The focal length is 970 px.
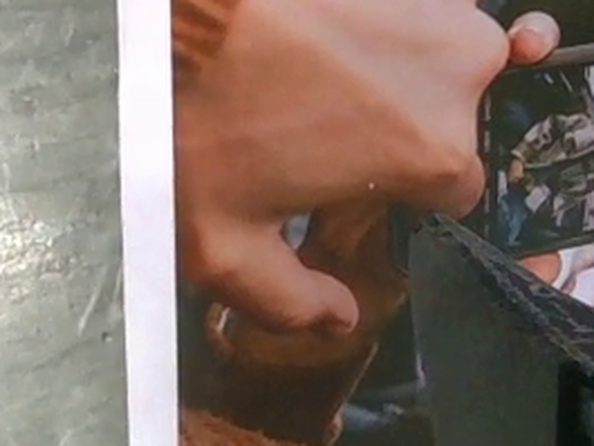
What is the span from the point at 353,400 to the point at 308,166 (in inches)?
3.49

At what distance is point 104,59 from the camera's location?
0.906ft

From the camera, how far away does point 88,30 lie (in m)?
0.271

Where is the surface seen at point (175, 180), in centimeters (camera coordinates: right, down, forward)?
(-3.7, -1.3, 29.0)

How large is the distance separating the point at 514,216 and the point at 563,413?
251mm

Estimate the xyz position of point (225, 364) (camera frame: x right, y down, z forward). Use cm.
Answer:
(-2.4, 4.5, 32.0)

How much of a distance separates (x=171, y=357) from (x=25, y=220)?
6.4 cm

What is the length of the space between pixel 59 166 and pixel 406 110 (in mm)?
109

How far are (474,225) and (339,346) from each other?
6.0 cm

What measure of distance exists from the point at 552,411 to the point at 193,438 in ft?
0.819

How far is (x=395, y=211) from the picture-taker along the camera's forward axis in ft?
1.044

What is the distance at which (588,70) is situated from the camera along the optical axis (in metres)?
0.319

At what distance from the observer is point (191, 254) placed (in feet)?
0.987

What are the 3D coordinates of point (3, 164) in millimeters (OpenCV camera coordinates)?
(-87, -17, 280)

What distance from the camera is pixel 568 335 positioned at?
99 mm

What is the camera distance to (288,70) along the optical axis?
0.287m

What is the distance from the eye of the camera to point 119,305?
30.9 cm

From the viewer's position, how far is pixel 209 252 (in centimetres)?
30.3
